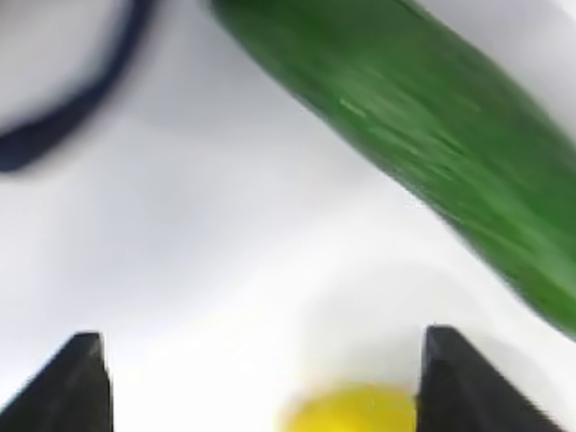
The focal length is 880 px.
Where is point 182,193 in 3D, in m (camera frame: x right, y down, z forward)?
(-0.044, -0.010, 0.371)

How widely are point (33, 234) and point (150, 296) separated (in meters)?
0.059

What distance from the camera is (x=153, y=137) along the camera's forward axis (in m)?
0.368

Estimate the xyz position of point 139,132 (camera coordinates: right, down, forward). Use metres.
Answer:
(-0.063, -0.035, 0.369)

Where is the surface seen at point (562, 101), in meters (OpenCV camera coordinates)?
(0.102, -0.043, 0.332)

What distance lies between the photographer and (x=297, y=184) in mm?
357

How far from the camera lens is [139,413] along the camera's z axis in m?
0.425

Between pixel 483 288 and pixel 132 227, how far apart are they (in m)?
0.149

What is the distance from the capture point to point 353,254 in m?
0.374

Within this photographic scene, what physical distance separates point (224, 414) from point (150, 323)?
0.179 ft

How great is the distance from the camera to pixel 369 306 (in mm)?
365

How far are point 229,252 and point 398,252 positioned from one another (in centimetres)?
7.1

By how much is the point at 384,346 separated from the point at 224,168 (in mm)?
97

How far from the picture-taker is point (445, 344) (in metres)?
0.116

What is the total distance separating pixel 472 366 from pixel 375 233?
266 millimetres

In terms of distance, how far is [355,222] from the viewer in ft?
1.233

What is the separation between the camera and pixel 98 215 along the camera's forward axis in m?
0.382

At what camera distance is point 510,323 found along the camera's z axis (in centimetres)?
32.7
